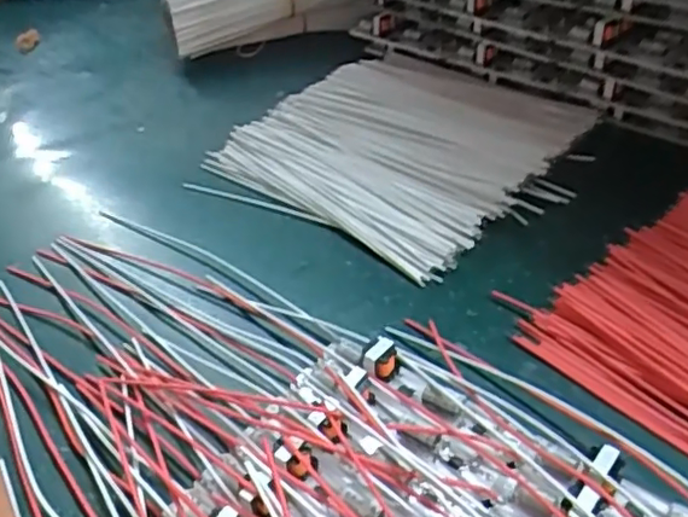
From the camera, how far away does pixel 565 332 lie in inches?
9.43

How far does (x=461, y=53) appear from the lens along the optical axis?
365 millimetres

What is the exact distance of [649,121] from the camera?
0.332m

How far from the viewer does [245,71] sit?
415mm

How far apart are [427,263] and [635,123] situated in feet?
0.485

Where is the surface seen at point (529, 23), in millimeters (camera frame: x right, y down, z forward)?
(90, -113, 333)

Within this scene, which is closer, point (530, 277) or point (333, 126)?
point (530, 277)

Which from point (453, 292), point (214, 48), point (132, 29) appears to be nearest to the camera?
point (453, 292)

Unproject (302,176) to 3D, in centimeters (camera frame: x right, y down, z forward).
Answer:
(-2.0, -3.9, 32.6)

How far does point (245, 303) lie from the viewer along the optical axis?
26.5 cm

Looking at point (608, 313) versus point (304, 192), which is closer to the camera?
point (608, 313)

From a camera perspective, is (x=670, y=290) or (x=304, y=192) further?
(x=304, y=192)

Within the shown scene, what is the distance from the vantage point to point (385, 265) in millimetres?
277

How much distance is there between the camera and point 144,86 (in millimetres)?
417

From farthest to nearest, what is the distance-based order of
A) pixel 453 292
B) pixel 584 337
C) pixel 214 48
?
pixel 214 48, pixel 453 292, pixel 584 337

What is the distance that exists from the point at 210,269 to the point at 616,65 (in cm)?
20.8

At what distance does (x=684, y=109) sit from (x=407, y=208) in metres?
0.138

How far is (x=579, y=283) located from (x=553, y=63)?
5.52 inches

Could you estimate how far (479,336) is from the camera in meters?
0.247

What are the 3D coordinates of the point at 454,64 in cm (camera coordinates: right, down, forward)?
(6.0, -10.5, 37.2)

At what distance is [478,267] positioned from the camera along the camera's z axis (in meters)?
0.273

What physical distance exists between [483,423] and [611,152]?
0.178 metres

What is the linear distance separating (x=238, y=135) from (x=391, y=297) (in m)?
0.132
